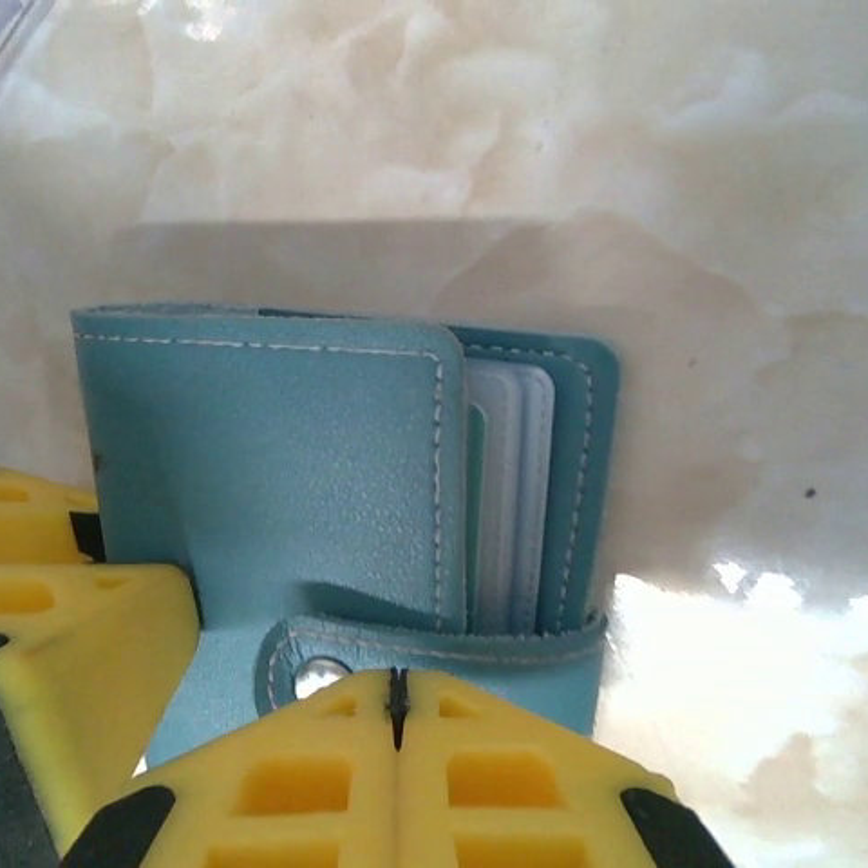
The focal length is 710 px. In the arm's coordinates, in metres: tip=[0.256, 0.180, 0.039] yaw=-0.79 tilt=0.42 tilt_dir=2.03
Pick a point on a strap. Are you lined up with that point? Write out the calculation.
Strap: at (442, 655)
Spot straight below the gripper: (472, 594)
Gap right in the image ~ 0.004 m
Gap up in the image ~ 0.006 m, after correcting for the viewing angle (in raw pixels, the point is below the landing spot)
Image right, in the arm's axes = (cos(yaw), sin(yaw)) = (cos(-0.79), sin(-0.79)) = (0.704, -0.710)
Image up, in the arm's axes = (-sin(yaw), cos(yaw)) = (0.710, 0.704)
Move = gap right * image right + gap up * image up = 0.004 * (0.704, -0.710) + 0.006 * (0.710, 0.704) = (0.007, 0.001) m
Target = tip + move = (0.256, 0.180) + (0.007, 0.001) = (0.263, 0.181) m
Length of the move = sqrt(0.007**2 + 0.001**2) = 0.007 m
Lined up (within 0.02 m)? 0.007 < 0.02, so yes
